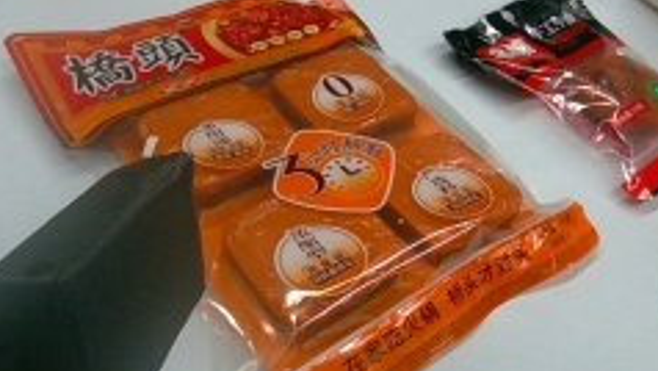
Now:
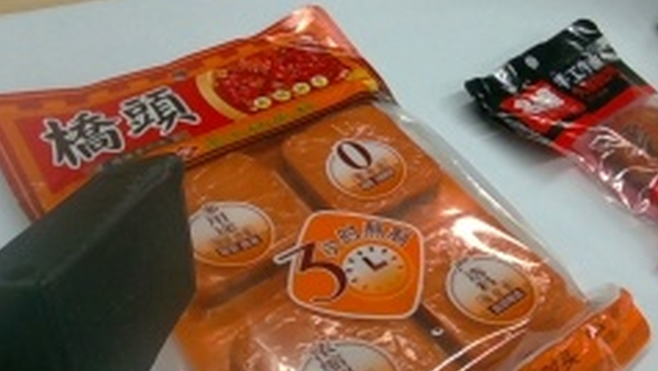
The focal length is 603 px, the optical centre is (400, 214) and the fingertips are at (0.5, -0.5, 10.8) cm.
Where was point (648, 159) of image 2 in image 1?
[609, 97]
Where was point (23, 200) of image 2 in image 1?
[48, 118]
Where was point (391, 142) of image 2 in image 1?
[372, 77]
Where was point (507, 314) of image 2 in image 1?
[464, 210]
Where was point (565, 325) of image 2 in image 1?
[517, 225]
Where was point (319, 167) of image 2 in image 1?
[306, 95]
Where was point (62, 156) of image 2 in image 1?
[81, 85]
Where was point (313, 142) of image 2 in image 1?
[302, 75]
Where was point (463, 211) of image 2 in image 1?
[433, 134]
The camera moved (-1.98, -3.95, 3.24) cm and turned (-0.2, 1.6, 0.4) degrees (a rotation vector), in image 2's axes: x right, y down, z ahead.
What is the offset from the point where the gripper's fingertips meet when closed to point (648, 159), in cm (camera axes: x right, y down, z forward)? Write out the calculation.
In image 1: (609, 97)
Lens distortion: small
Corrected for the turn = (609, 97) rotated by (0.2, -1.6, -0.4) degrees = (590, 95)
Parallax in y = 95 − 159 = -64 px
Pixels from centre = 95 − 214 = -119 px
Depth = (focal length × move down − pixels from centre × move ahead) ÷ parallax = (603 × (-3.95) − (-119) × 3.24) ÷ (-64) = (-2381.85 − (-385.56)) ÷ (-64) = -1996.29 ÷ (-64) = 31.2 cm
Right of the camera = (x − centre x) × depth ÷ focal length = (648 − 400) × 31.2 ÷ 603 = 12.8 cm
Down from the camera = (y − centre y) × depth ÷ focal length = (159 − 214) × 31.2 ÷ 603 = -2.8 cm
Offset = (right, down, depth) − fingertips = (12.8, -2.8, 31.2) − (0.5, -0.5, 10.8) = (12.3, -2.3, 20.4) cm
Between the fingers? no
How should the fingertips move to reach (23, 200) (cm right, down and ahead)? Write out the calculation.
In image 1: (48, 118)
Lens distortion: small
Corrected for the turn = (48, 118) rotated by (0.2, -1.6, -0.4) degrees = (24, 117)
Parallax in y = 117 − 200 = -83 px
Pixels from centre = 117 − 214 = -97 px
Depth = (focal length × move down − pixels from centre × move ahead) ÷ parallax = (603 × (-3.95) − (-97) × 3.24) ÷ (-83) = (-2381.85 − (-314.28)) ÷ (-83) = -2067.57 ÷ (-83) = 24.9 cm
Right of the camera = (x − centre x) × depth ÷ focal length = (23 − 400) × 24.9 ÷ 603 = -15.6 cm
Down from the camera = (y − centre y) × depth ÷ focal length = (200 − 214) × 24.9 ÷ 603 = -0.6 cm
Offset = (right, down, depth) − fingertips = (-15.6, -0.6, 24.9) − (0.5, -0.5, 10.8) = (-16.1, -0.1, 14.1) cm
Between the fingers? no
